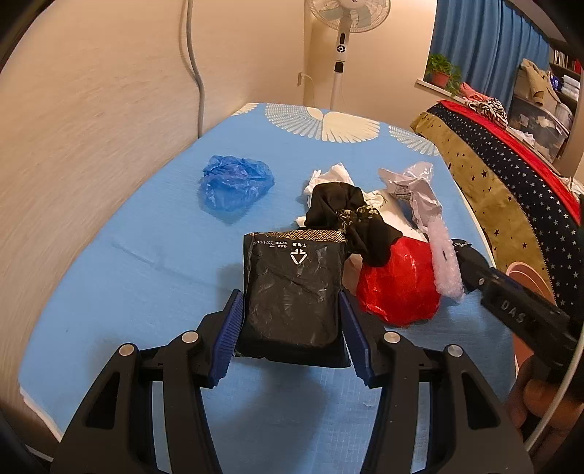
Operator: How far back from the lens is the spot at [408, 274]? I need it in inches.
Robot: 5.8
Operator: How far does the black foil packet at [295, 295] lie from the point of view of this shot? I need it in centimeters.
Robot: 11.7
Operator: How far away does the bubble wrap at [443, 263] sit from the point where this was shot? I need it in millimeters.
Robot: 129
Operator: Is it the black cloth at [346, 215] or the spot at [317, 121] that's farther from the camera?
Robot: spot at [317, 121]
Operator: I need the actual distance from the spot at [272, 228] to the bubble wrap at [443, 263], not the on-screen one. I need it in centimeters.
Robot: 15.2
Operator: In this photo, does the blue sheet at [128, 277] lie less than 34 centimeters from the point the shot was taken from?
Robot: yep
